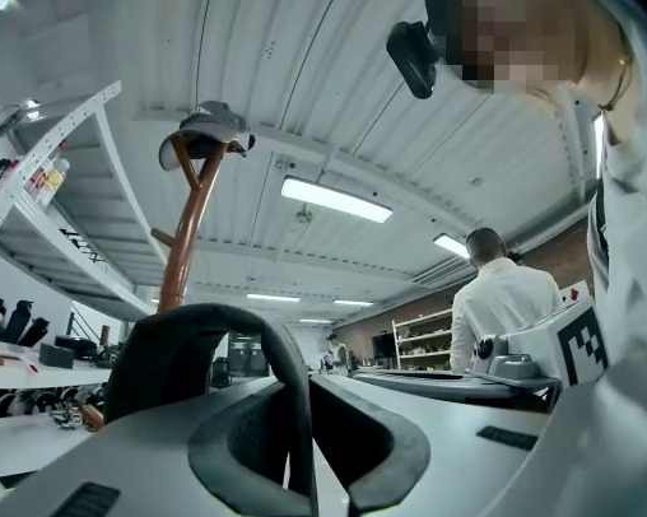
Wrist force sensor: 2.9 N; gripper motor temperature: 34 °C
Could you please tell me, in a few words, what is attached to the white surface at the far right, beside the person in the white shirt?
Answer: A black and white square marker.
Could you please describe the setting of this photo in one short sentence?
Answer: It is an indoor workshop or lab with a white ceiling and bright strip lights.
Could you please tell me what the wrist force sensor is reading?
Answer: It reads 2.9 N.
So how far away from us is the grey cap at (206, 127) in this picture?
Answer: It's about 0.25 m away.
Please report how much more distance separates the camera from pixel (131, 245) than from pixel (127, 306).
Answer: Just about 0.17 m.
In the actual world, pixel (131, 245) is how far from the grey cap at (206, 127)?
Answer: Somewhere around 1.37 m.
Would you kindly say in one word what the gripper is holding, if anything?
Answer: Nothing.
